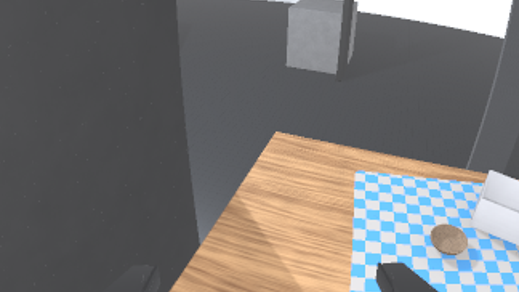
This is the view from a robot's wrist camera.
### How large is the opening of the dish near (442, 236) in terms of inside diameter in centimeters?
5.2

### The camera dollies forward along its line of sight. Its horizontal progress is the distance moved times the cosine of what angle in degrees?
34

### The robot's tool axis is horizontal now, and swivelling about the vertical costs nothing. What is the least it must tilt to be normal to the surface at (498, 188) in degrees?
0

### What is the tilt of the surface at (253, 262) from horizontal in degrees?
0

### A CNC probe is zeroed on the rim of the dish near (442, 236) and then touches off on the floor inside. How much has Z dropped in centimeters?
1.0

